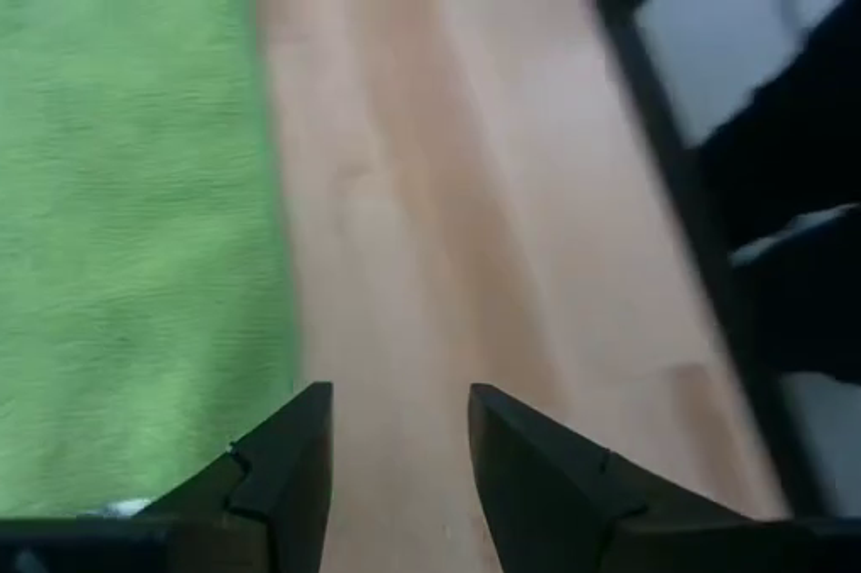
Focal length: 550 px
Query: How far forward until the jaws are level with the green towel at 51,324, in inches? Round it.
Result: Looks like 1 in.
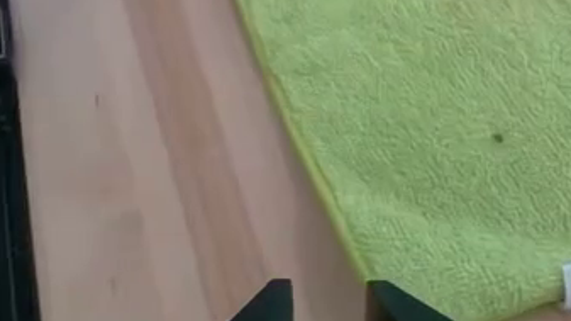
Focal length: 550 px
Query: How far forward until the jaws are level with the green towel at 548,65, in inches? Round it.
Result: Looks like 4 in.
